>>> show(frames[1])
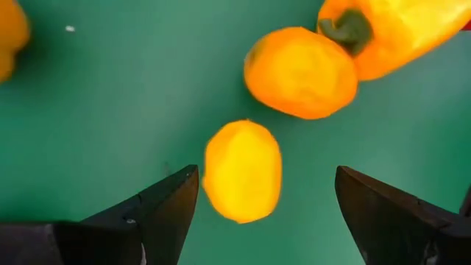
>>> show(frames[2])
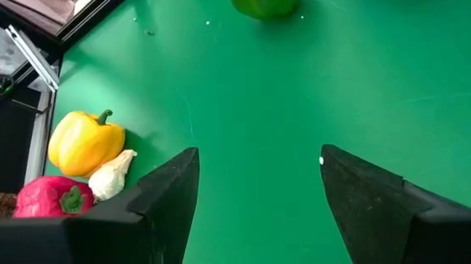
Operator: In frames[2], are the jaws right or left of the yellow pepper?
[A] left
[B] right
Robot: [B]
